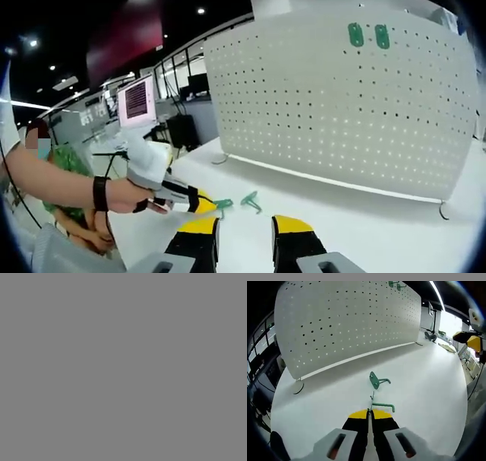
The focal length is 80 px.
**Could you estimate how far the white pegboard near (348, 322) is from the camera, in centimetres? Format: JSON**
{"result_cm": 18.7}

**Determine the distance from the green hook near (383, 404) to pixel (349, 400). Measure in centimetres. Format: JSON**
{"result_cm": 6.7}

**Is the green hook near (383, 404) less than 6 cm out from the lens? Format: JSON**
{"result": false}

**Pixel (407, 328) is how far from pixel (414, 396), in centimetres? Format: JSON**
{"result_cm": 36.7}

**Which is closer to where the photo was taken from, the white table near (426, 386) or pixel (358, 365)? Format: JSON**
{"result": "white table near (426, 386)"}

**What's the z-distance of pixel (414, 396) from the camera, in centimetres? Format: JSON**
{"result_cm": 14.6}

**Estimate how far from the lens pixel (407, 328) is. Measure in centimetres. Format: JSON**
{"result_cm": 34.1}

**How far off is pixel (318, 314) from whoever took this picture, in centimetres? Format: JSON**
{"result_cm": 12.8}

